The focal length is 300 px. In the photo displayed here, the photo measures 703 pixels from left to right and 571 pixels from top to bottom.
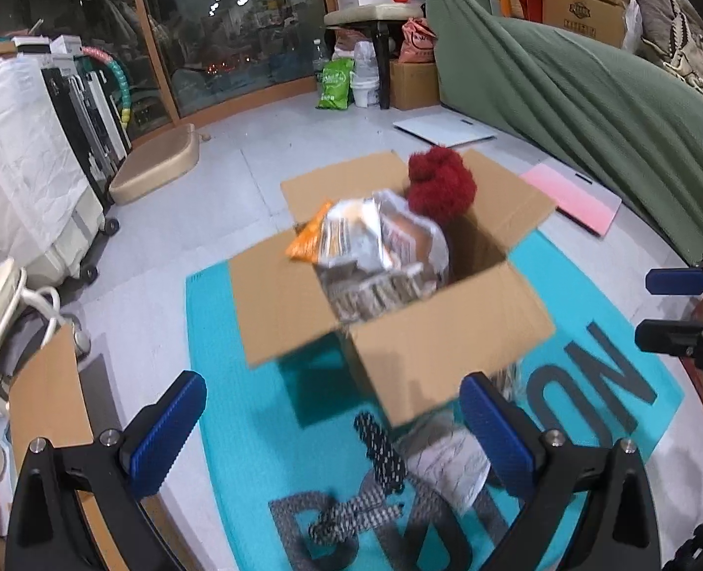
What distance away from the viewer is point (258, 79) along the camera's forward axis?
1566 mm

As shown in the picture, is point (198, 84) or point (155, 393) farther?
point (198, 84)

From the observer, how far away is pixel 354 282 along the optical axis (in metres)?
0.278

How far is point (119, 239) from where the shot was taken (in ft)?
2.126

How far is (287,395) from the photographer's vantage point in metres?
0.339

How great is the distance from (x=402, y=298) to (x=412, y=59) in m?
1.063

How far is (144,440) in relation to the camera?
5.9 cm

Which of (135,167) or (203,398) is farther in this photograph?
(135,167)

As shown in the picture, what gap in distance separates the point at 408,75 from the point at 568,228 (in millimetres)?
805

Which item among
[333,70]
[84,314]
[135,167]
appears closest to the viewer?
[84,314]

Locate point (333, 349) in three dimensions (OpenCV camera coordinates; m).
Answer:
(-0.022, 0.082, 0.377)

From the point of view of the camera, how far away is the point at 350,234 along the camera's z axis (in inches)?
10.81

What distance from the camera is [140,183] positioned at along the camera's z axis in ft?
2.565

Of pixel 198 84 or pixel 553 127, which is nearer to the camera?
pixel 553 127

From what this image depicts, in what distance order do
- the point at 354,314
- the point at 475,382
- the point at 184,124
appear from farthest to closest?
1. the point at 184,124
2. the point at 354,314
3. the point at 475,382

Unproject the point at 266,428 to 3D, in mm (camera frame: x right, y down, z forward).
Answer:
(-96, 167, 312)

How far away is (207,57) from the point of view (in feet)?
4.375

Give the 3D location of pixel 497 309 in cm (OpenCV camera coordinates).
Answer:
(11.7, 1.9, 22.2)

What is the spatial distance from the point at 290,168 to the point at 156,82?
1.529 meters

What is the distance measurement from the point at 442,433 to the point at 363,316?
0.464ft

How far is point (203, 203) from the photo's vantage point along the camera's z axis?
68.7 cm

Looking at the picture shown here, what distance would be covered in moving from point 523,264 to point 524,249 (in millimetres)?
37

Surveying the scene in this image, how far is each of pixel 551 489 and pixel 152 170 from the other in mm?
1104
